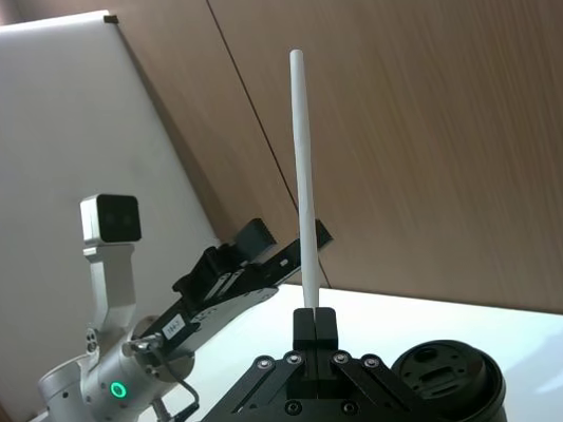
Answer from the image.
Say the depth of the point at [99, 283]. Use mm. Roughly 340 millimetres.
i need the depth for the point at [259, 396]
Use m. Estimated at 0.137 metres.
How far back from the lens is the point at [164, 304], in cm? I'd say 93.4 centimetres.
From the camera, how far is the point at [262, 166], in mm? Looks like 761 millimetres.
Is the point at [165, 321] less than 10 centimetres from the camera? No.
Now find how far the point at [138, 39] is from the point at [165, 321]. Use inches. Somewhere around 29.8 inches.
